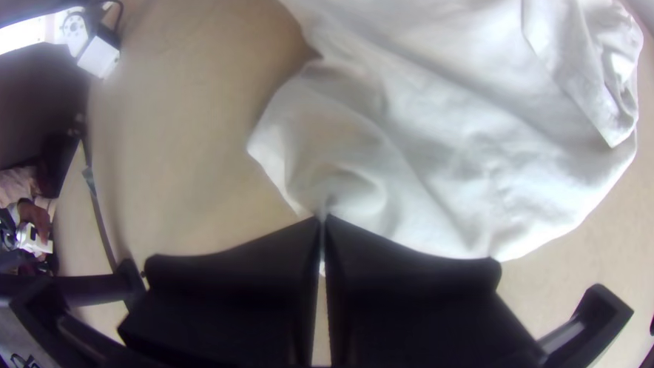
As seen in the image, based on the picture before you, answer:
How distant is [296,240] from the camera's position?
0.230 feet

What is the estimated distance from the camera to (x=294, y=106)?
13.9 cm

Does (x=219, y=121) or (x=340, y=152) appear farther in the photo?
(x=219, y=121)

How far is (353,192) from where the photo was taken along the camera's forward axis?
0.407ft

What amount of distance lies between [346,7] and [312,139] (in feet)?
0.33

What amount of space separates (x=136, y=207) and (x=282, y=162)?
0.17 meters

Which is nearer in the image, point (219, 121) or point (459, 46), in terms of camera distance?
point (459, 46)

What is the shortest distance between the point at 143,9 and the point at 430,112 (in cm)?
45.3

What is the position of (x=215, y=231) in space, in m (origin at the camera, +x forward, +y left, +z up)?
(0.168, 0.079, -0.035)

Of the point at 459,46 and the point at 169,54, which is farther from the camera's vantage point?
the point at 169,54

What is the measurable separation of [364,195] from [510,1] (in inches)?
7.31

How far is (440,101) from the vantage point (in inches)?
4.82

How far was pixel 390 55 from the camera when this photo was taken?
4.93 inches

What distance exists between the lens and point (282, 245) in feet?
0.21

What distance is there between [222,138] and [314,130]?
8.1 centimetres

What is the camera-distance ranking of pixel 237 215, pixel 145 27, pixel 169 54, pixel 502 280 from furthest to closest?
pixel 145 27
pixel 169 54
pixel 237 215
pixel 502 280

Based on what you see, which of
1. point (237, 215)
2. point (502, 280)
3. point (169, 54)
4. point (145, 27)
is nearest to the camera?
point (502, 280)

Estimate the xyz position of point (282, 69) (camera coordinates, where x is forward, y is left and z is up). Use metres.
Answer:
(0.171, 0.033, 0.083)

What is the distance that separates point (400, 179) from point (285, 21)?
0.520 feet

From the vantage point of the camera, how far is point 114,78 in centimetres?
24.2

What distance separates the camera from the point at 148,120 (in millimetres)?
203

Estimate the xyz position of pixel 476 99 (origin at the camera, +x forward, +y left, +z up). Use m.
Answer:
(0.120, -0.085, 0.045)

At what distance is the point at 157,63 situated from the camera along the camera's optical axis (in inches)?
8.41
